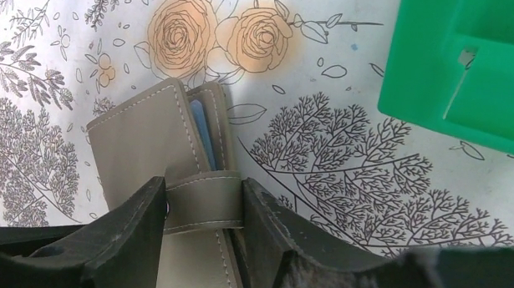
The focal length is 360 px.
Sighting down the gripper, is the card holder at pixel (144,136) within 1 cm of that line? Nope
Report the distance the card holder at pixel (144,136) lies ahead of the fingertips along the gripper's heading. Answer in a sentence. Along the gripper's pointing direction, the card holder at pixel (144,136) lies ahead of the fingertips by 2.3 cm.
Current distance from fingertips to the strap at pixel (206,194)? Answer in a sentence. The strap at pixel (206,194) lies roughly 1.3 cm from the fingertips.
